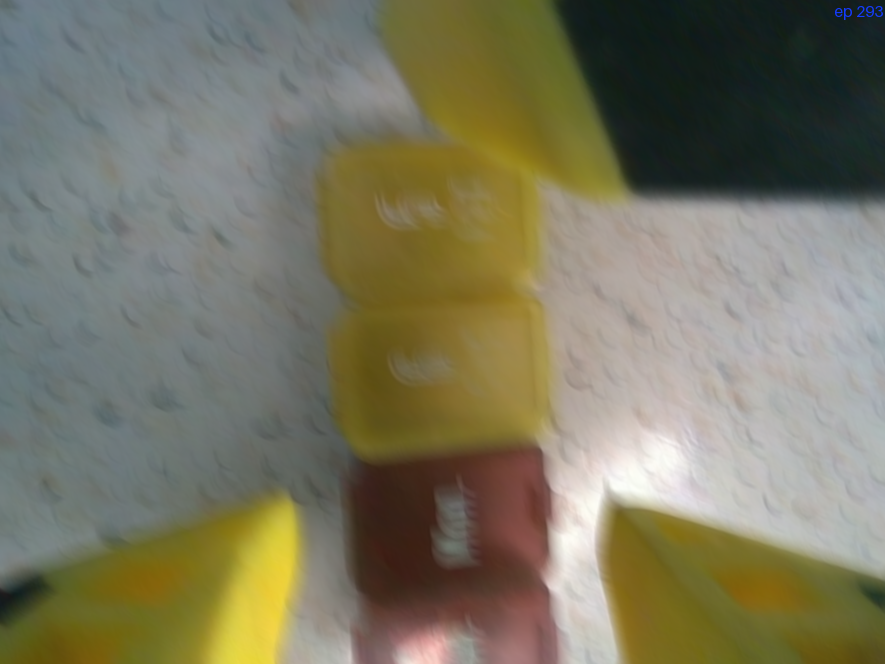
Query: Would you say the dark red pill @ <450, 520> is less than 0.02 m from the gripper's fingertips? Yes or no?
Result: Yes
